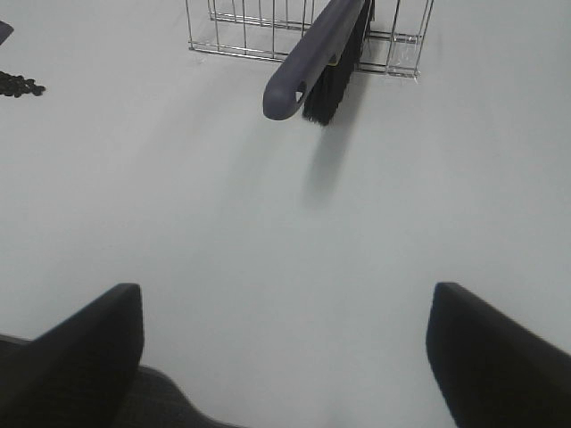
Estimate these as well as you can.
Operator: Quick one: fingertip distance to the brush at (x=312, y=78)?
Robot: 25.5 cm.
